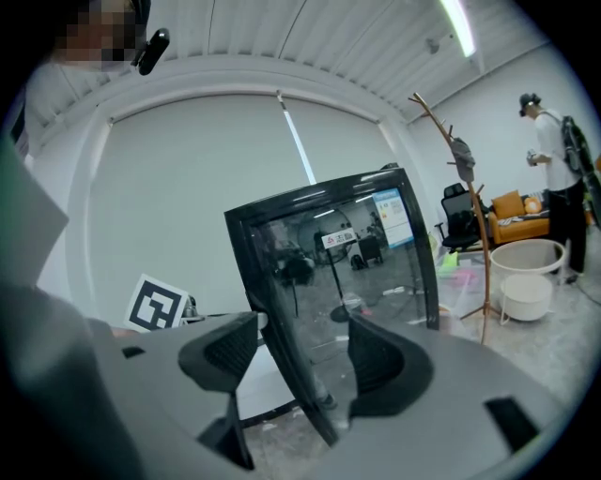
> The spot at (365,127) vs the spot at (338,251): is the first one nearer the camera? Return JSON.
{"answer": false}
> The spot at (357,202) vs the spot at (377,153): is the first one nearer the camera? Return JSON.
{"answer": true}
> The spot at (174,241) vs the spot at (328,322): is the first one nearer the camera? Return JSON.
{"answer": false}
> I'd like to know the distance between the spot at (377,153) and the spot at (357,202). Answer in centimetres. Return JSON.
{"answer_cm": 199.4}
